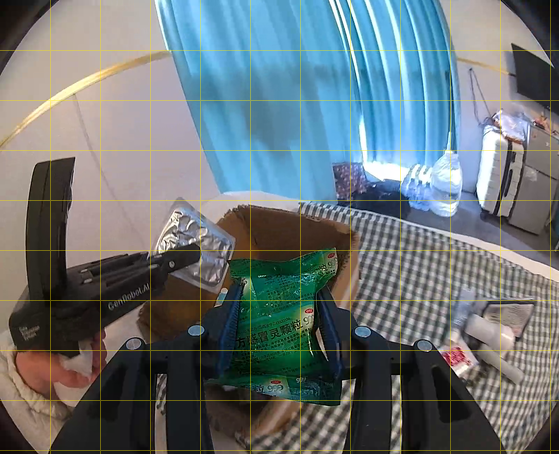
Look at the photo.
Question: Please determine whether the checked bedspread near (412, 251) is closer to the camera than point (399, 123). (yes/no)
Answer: yes

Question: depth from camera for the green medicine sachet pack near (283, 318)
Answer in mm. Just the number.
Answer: 98

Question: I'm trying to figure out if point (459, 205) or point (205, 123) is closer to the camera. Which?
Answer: point (205, 123)

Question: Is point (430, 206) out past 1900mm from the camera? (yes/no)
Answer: no

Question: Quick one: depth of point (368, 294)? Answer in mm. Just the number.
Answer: 346

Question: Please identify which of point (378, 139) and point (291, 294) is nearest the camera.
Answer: point (291, 294)

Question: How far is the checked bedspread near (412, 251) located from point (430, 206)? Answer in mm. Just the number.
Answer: 1257

